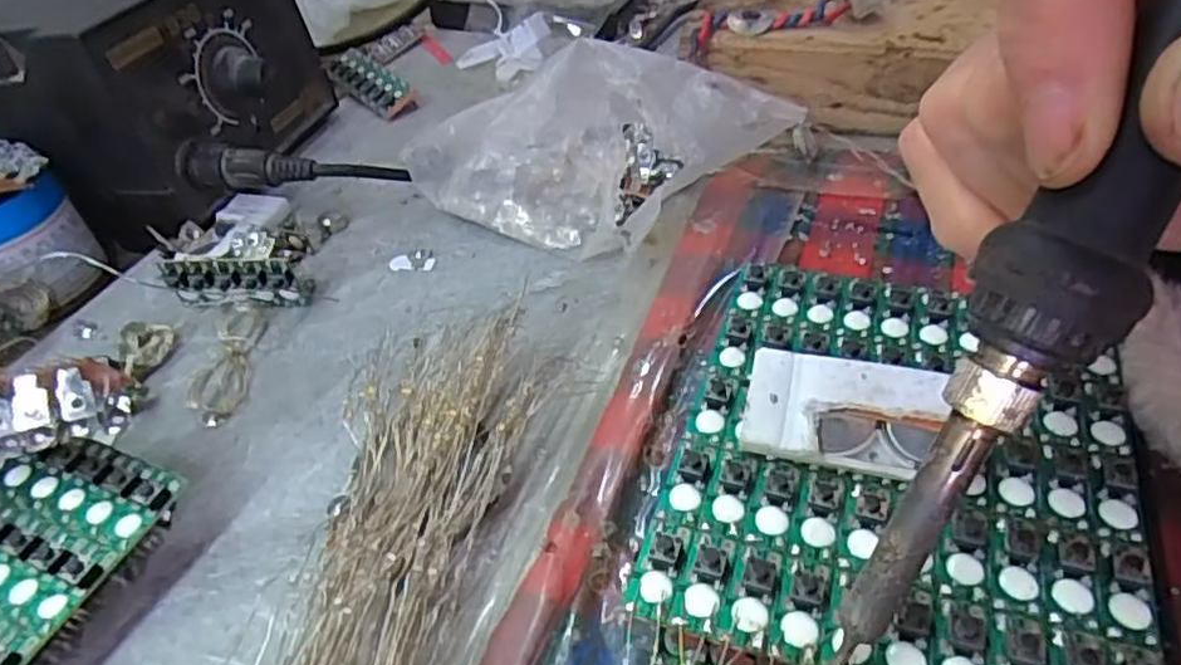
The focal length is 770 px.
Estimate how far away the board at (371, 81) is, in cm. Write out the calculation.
Edge pixels: (332, 56), (408, 112)
True size: about 4.9 cm
Size in the image = sqrt((408 - 332)^2 + (112 - 56)^2) = 94 px
Depth = focal length * true size / size in the image = 770 * 4.9 / 94 = 40.1 cm
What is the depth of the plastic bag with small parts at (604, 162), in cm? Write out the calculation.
Edge pixels: (404, 162), (804, 115)
True size: about 14.9 cm
Size in the image = sqrt((804 - 404)^2 + (162 - 115)^2) = 403 px
Depth = focal length * true size / size in the image = 770 * 14.9 / 403 = 28.5 cm
